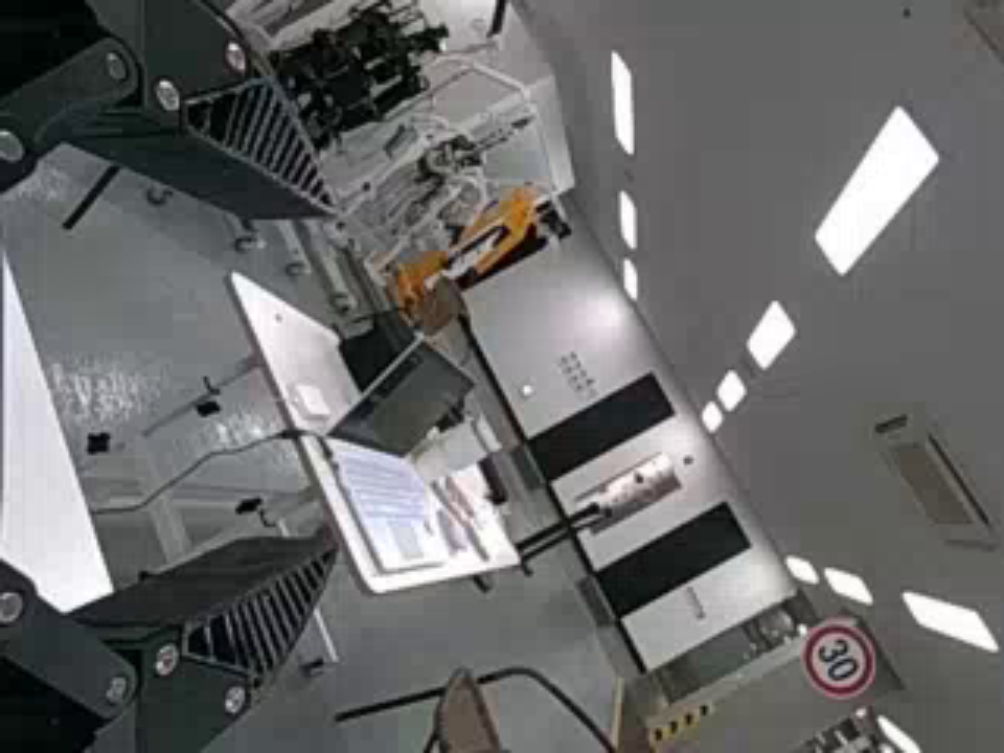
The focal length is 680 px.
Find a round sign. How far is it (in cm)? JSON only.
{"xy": [842, 651], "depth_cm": 434.1}
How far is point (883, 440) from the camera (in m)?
4.25
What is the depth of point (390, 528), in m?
1.17
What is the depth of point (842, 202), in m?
3.26
